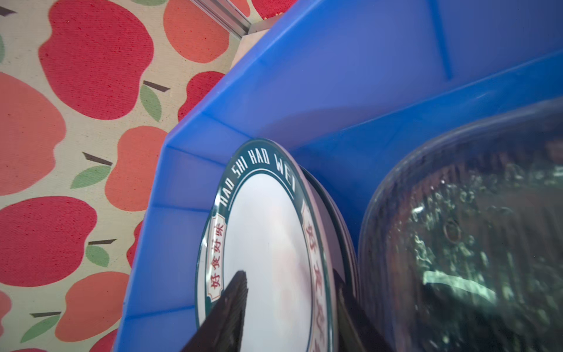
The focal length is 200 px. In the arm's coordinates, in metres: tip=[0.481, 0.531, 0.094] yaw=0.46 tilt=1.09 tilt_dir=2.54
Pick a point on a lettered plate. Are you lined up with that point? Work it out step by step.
Lettered plate: pixel (264, 236)
Spot straight below the gripper: (325, 275)
Gap right in the image ≈ -0.045 m
Gap up in the image ≈ 0.024 m
Image right, in the arm's axes = (cos(yaw), sin(yaw)) = (cos(0.46), sin(0.46)) = (0.896, 0.444)
Image up, in the arm's axes = (-sin(yaw), cos(yaw)) = (-0.444, 0.896)
Move = gap right · image right + gap up · image up = -0.045 · (0.896, 0.444) + 0.024 · (-0.444, 0.896) = (-0.051, 0.002) m
Target = tip + move = (0.481, 0.531) + (-0.051, 0.002) = (0.430, 0.533) m
Distance to move = √((-0.051)² + 0.002²) = 0.051 m
Lined up (within 0.02 m)? 0.051 ≥ 0.02, so no
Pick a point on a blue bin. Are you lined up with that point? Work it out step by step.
Blue bin: pixel (362, 76)
Spot straight below the gripper: (325, 275)
Gap right in the image ≈ 0.050 m
Gap up in the image ≈ 0.100 m
Image right, in the arm's axes = (cos(yaw), sin(yaw)) = (cos(0.46), sin(0.46)) = (0.896, 0.444)
Image up, in the arm's axes = (-sin(yaw), cos(yaw)) = (-0.444, 0.896)
Move = gap right · image right + gap up · image up = 0.050 · (0.896, 0.444) + 0.100 · (-0.444, 0.896) = (0.000, 0.112) m
Target = tip + move = (0.481, 0.531) + (0.000, 0.112) = (0.481, 0.643) m
Distance to move = √(0.000² + 0.112²) = 0.112 m
Lined up (within 0.02 m)? 0.112 ≥ 0.02, so no
